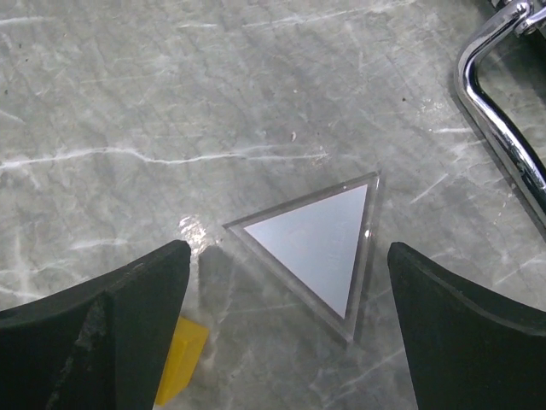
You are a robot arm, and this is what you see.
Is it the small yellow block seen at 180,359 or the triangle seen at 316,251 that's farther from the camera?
The triangle lies farther out.
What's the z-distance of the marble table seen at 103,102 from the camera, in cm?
18.8 centimeters or so.
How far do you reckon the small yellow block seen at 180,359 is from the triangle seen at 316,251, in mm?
approx 67 millimeters
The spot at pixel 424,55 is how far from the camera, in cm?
About 16.4 centimeters.
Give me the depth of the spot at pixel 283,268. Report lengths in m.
It's about 0.159 meters away.
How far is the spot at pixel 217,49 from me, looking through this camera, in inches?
7.2 inches from the camera.
